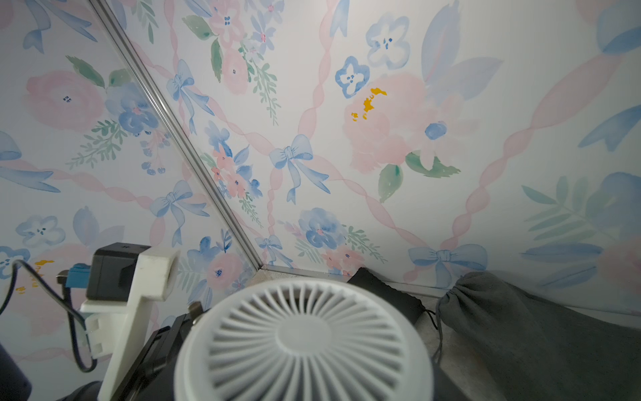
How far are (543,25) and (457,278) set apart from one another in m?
0.385

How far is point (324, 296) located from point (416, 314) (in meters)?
0.505

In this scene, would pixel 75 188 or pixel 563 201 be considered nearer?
pixel 563 201

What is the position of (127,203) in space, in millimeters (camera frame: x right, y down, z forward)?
(-542, 7, 682)

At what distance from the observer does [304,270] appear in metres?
0.784

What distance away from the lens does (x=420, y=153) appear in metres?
0.376

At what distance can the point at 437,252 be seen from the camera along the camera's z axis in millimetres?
445

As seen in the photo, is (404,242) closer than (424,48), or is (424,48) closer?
(424,48)

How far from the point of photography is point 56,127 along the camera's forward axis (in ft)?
1.896

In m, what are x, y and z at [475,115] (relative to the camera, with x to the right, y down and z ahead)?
(0.235, -0.111, 0.312)

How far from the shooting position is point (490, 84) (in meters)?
0.289

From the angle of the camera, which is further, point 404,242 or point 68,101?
point 68,101

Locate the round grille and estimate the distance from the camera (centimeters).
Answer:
(304,340), 6.7 centimeters

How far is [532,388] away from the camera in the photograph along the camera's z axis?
27.2 centimetres

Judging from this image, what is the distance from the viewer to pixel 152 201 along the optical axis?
2.399 ft

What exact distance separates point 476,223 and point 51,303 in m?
0.952

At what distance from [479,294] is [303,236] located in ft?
1.423

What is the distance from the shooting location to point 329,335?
2.70 inches
